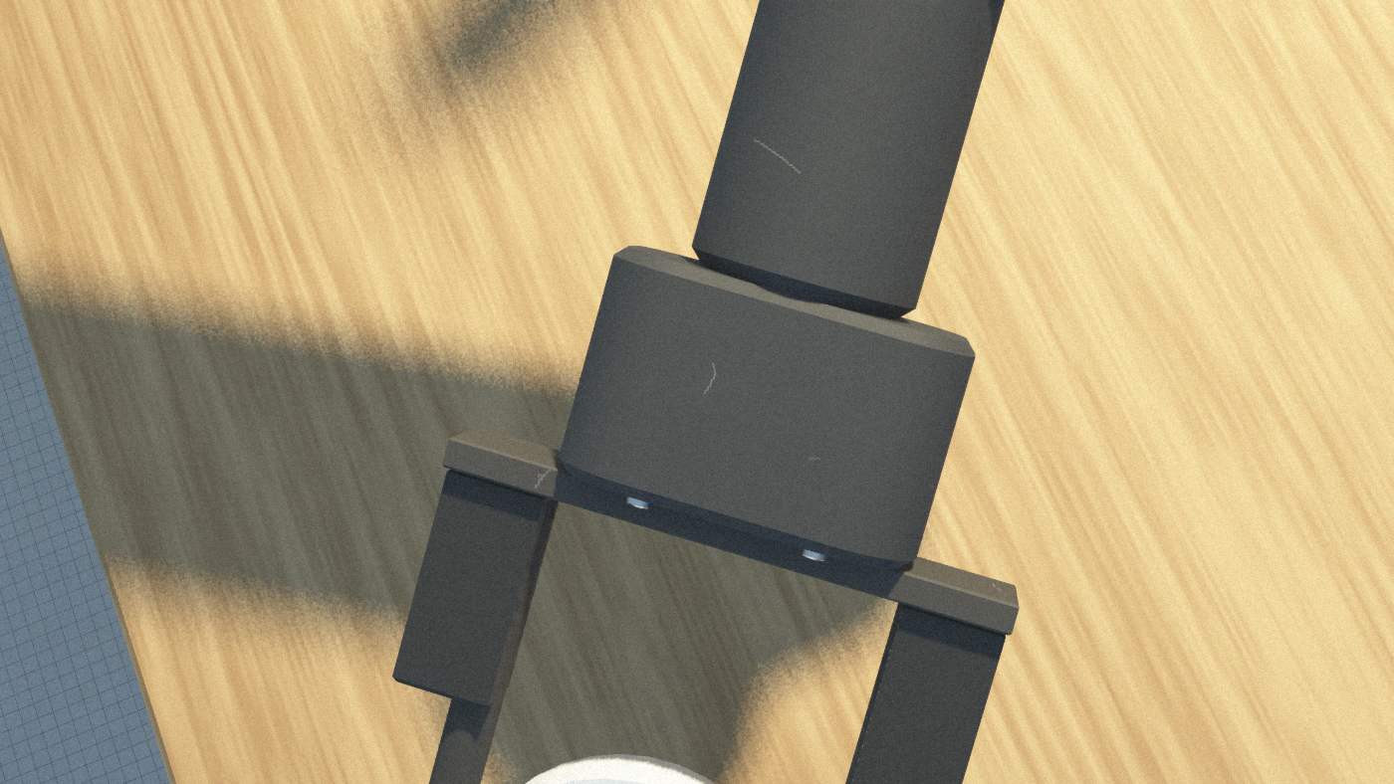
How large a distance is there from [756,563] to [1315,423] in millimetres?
148

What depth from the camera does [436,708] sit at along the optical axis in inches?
19.79

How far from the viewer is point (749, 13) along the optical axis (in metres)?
0.562

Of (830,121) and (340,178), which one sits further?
(340,178)

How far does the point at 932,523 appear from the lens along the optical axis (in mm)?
512

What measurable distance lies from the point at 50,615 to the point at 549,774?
1.146 m

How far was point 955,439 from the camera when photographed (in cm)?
51.9

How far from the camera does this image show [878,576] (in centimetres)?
37.3

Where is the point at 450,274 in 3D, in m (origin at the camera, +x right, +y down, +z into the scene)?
(-0.067, -0.032, 0.541)

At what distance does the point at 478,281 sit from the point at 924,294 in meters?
0.120

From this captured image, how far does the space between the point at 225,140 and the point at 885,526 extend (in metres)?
0.272

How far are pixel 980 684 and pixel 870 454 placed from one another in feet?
0.165

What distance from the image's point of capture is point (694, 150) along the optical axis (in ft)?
1.802

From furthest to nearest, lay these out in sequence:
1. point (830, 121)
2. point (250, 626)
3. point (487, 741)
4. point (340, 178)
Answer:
point (340, 178)
point (250, 626)
point (487, 741)
point (830, 121)

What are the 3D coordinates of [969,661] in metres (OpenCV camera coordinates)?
(0.051, 0.050, 0.375)

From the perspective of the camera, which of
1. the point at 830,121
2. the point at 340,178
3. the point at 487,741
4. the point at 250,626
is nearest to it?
the point at 830,121

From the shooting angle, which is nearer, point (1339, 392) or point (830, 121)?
point (830, 121)

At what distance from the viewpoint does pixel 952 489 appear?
0.514m

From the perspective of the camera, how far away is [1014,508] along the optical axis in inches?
20.15

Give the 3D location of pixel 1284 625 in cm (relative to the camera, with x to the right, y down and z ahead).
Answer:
(14.6, 5.8, 49.9)

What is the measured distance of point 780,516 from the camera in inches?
14.34

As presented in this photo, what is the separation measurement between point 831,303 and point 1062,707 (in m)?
0.174
